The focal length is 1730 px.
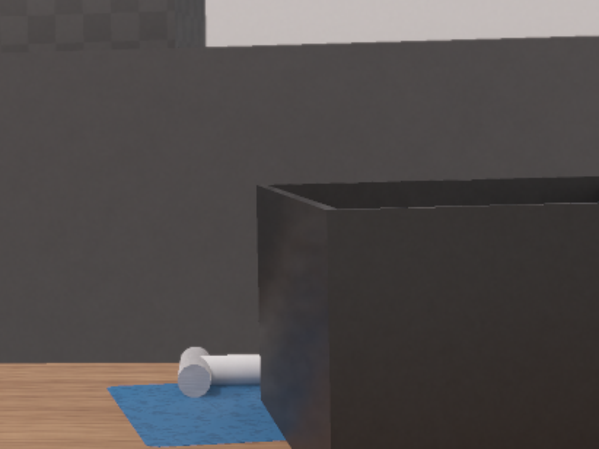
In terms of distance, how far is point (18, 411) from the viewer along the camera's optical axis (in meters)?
1.33

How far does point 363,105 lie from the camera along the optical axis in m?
1.81

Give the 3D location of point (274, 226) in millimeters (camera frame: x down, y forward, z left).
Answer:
(2, 1227, 18)

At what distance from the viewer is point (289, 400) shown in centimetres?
116.5

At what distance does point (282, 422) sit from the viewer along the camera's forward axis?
47.79 inches

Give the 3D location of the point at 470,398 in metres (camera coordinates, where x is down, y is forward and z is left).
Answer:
(0.098, 0.974, -0.095)

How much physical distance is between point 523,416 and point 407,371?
7.1 cm

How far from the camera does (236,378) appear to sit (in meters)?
1.43

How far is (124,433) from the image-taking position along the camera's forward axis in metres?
1.23

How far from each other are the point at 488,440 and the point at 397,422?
5.3 cm

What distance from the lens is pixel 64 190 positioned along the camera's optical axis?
184.2 centimetres

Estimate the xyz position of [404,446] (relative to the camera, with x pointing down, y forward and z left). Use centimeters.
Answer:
(12.4, 97.1, -5.9)

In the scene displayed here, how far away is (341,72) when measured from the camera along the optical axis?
1810 millimetres

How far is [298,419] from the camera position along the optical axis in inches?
44.02
